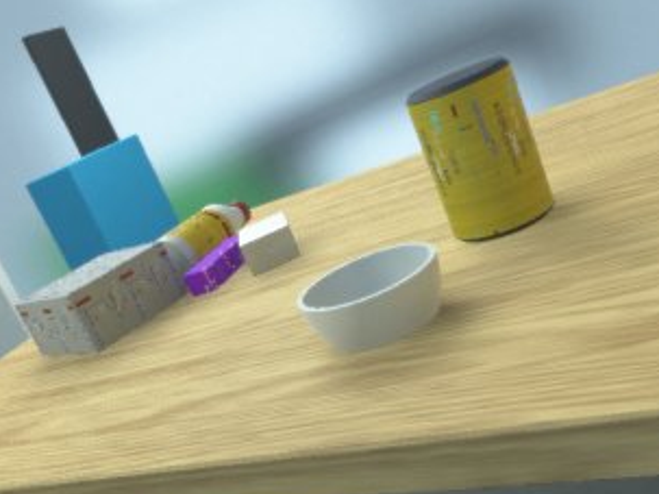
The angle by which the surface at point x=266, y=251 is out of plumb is 1 degree.
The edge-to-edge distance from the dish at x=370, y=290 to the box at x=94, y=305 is 28.4 cm.
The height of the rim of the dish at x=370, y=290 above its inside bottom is 2.8 cm.
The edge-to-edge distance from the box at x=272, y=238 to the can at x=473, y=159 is 18.1 cm.
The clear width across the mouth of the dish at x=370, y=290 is 8.3 cm.
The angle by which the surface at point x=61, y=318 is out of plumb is 0 degrees.
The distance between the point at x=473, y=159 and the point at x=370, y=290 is 11.1 cm.
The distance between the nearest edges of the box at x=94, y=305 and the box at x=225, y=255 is 1.6 cm.
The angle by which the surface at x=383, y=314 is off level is 78 degrees.
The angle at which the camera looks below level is 13 degrees.
